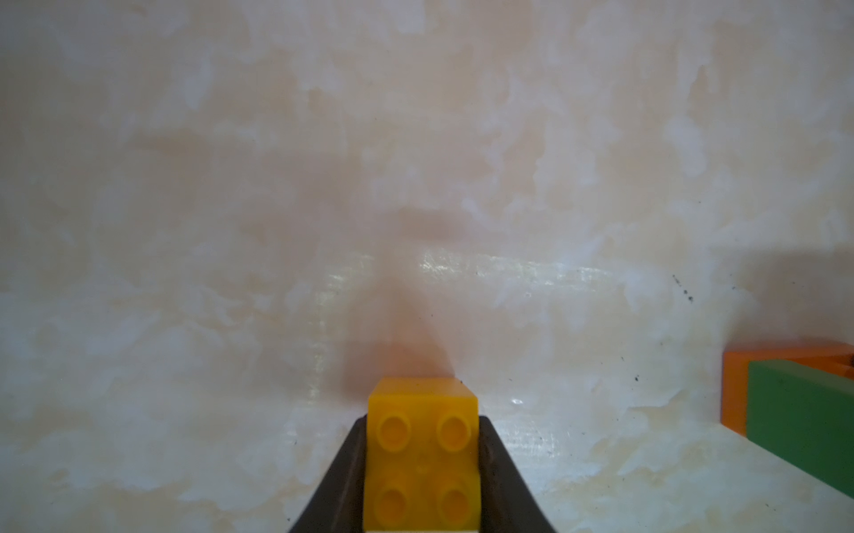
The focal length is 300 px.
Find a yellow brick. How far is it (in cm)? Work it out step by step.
Pixel: (422, 478)
Edge pixels: (367, 454), (477, 454)
Span in the image = 477 - 367 = 110 px
Actual span: about 3.0 cm
Depth = focal length * actual span / span in the image = 300 * 3.0 / 110 = 8.2 cm
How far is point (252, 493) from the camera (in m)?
0.12
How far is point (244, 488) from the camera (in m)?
0.12
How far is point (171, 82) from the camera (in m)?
0.11
